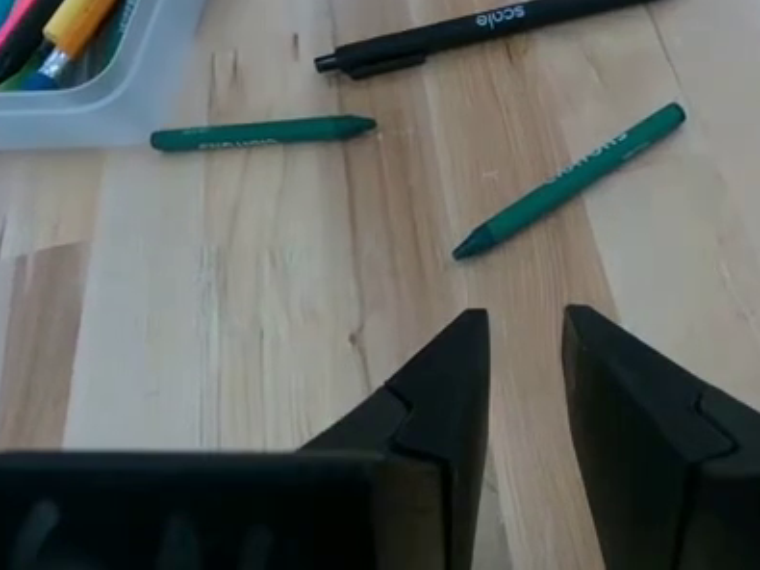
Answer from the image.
After spinning the image a full circle, would the supply box @ (x=64, y=112) lie right or left of centre?
Answer: left
Would the part of the supply box @ (x=64, y=112) survive a crop that discards the right half of the image?
Answer: yes
